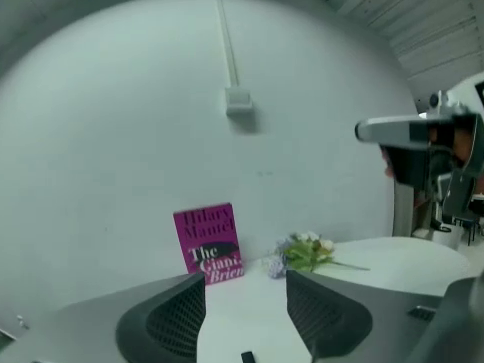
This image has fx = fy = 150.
depth from camera for the pink book
(A) 40 cm
(B) 73 cm
=> A
Edge to edge, how wide is the pink book?
(A) 11 cm
(B) 16 cm
=> B
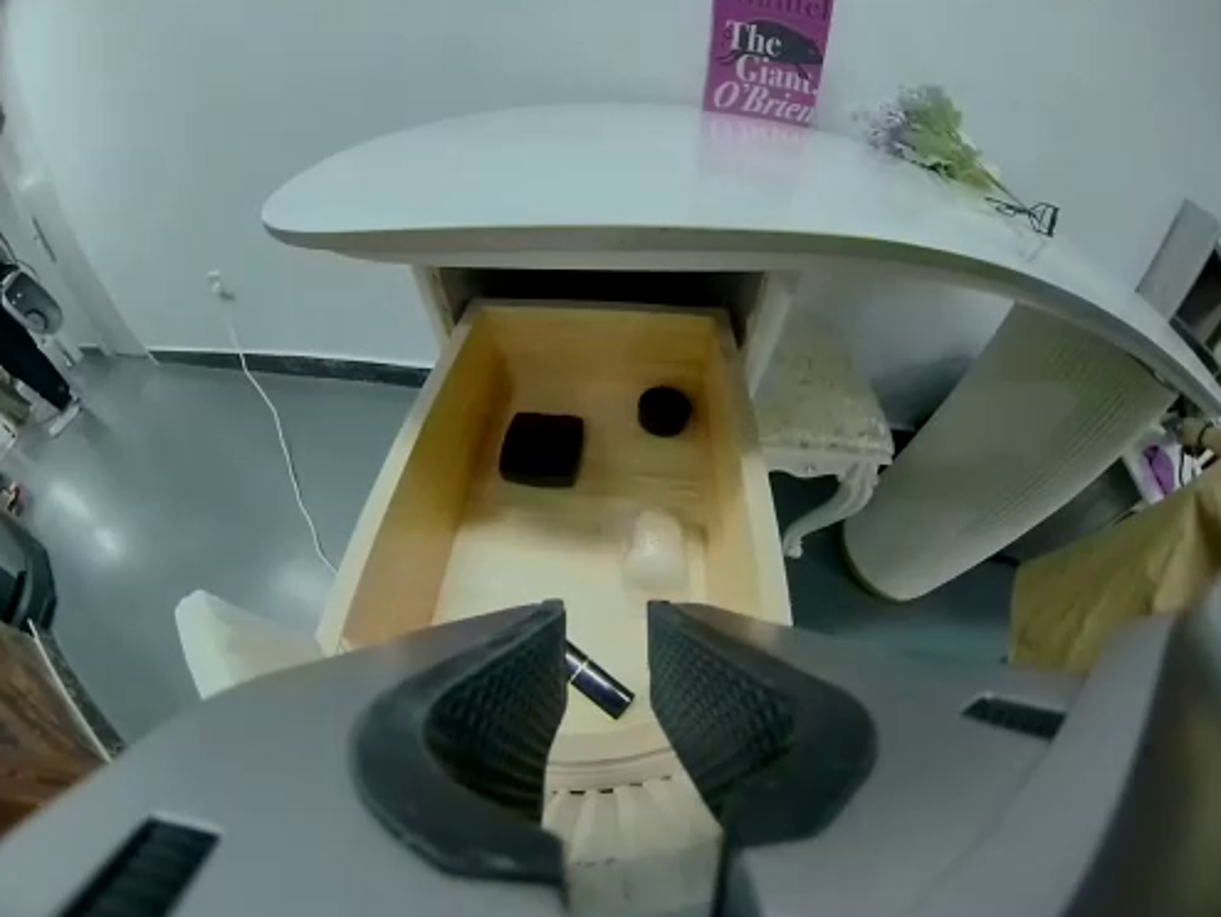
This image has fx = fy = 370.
depth from camera for the black square compact
(A) 11 cm
(B) 22 cm
(C) 31 cm
(D) 15 cm
=> C
